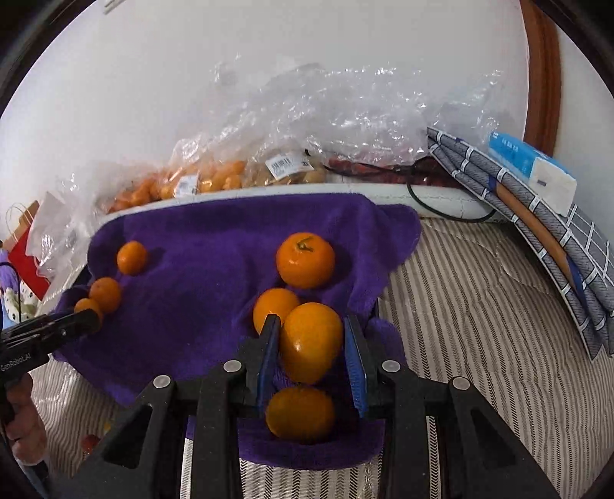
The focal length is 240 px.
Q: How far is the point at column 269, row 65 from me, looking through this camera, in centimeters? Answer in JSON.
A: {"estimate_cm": 27.0}
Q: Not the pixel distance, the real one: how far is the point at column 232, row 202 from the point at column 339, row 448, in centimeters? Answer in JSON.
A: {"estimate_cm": 22.8}
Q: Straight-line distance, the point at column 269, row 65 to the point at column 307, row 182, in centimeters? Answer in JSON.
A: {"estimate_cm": 22.0}
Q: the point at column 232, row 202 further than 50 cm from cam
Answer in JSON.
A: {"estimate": false}
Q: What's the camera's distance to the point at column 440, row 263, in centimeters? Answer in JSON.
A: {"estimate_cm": 19.0}
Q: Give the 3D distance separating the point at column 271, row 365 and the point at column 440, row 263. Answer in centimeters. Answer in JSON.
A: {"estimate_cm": 17.3}
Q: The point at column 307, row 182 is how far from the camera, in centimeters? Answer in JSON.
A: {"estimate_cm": 26.7}
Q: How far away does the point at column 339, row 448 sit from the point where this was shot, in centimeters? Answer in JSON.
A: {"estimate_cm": 7.8}
